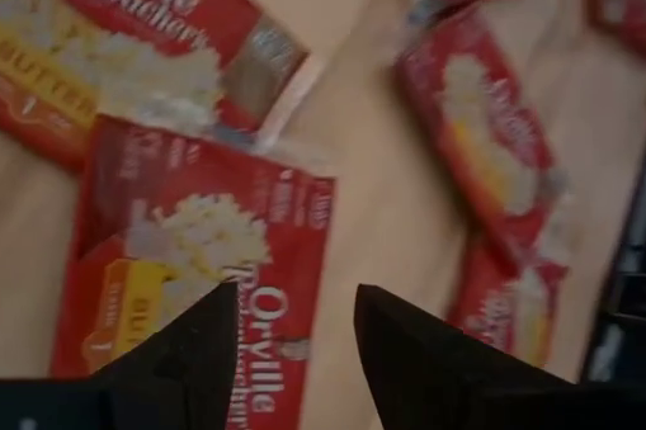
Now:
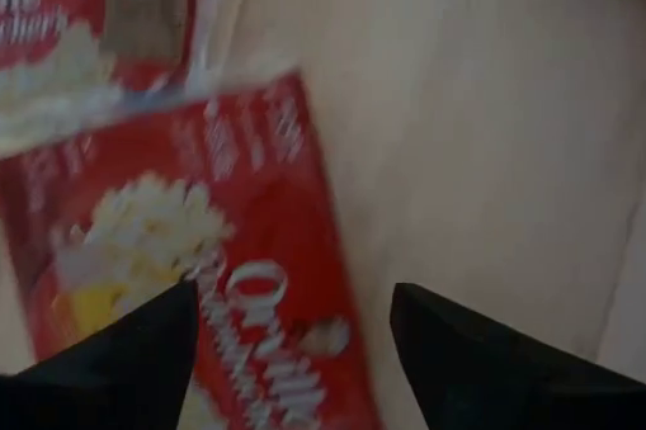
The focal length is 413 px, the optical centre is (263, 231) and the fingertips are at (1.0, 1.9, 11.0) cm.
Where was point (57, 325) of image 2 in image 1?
[107, 283]
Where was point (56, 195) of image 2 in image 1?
[149, 174]
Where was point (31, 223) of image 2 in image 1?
[116, 186]
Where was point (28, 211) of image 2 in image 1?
[118, 174]
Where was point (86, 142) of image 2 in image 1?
[193, 147]
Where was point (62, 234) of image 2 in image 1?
[145, 209]
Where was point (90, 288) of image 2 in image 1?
[148, 264]
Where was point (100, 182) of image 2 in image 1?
[190, 182]
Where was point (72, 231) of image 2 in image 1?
[155, 211]
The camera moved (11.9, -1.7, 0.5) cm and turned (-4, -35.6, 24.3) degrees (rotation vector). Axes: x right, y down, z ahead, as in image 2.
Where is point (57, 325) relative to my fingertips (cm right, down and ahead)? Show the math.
In image 1: (107, 283)
Lens distortion: small
Corrected for the turn = (107, 283) rotated by (4, 35.6, -24.3) degrees = (394, 257)
Disparity in x = 394 − 57 = 337 px
Pixels from centre = 394 − 263 = 131 px
Depth = (focal length × move right − pixels from centre × move ahead) / disparity = (413 × 11.9 − 131 × 0.5) / 337 = (4914.7 − 65.5) / 337 = 4849.2 / 337 = 14.4 cm
Right of the camera = (x − centre x) × depth / focal length = (57 − 263) × 14.4 / 413 = -7.2 cm
Down from the camera = (y − centre y) × depth / focal length = (325 − 231) × 14.4 / 413 = 3.3 cm
Offset = (right, down, depth) − fingertips = (-7.2, 3.3, 14.4) − (1.0, 1.9, 11.0) = (-8.2, 1.4, 3.4) cm
Between the fingers? no
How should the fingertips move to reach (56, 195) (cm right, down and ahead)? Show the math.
In image 1: (149, 174)
Lens distortion: small
Corrected for the turn = (149, 174) rotated by (4, 35.6, -24.3) degrees = (386, 141)
Disparity in x = 386 − 56 = 330 px
Pixels from centre = 386 − 263 = 123 px
Depth = (focal length × move right − pixels from centre × move ahead) / disparity = (413 × 11.9 − 123 × 0.5) / 330 = (4914.7 − 61.5) / 330 = 4853.2 / 330 = 14.7 cm
Right of the camera = (x − centre x) × depth / focal length = (56 − 263) × 14.7 / 413 = -7.4 cm
Down from the camera = (y − centre y) × depth / focal length = (195 − 231) × 14.7 / 413 = -1.3 cm
Offset = (right, down, depth) − fingertips = (-7.4, -1.3, 14.7) − (1.0, 1.9, 11.0) = (-8.4, -3.2, 3.7) cm
Between the fingers? no
